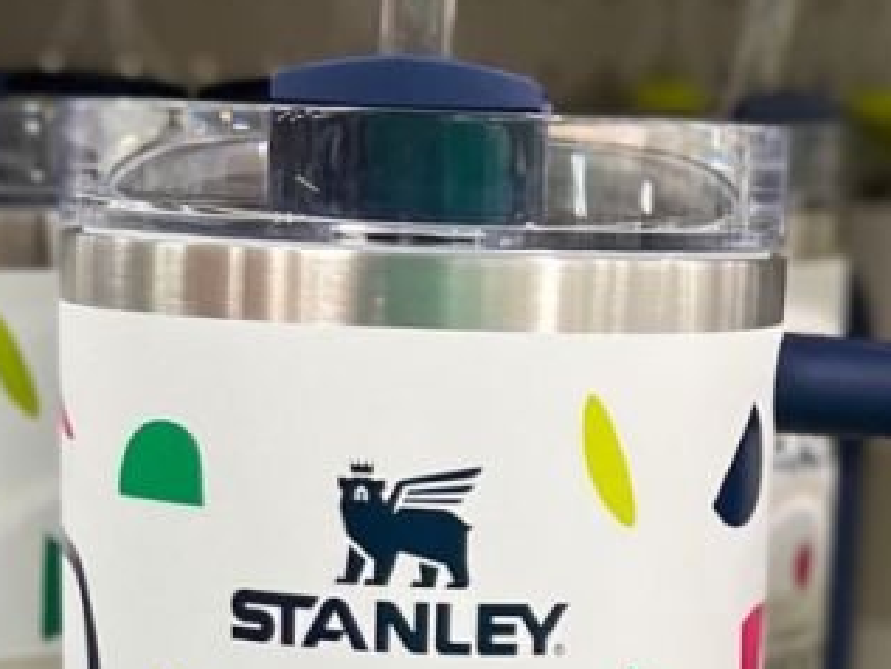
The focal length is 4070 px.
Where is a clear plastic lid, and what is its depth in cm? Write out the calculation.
Position in the image: (425, 181)
Endpoints: (66, 158), (779, 192)
Size in the image = √((779 - 66)² + (192 - 158)²) = 714 px
Actual size ≈ 9.9 cm
Depth = focal length × actual size / size in the image = 4070 × 9.9 / 714 = 56.4 cm
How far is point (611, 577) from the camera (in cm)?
55.4
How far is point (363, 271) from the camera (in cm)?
53.7
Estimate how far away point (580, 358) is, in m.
0.54
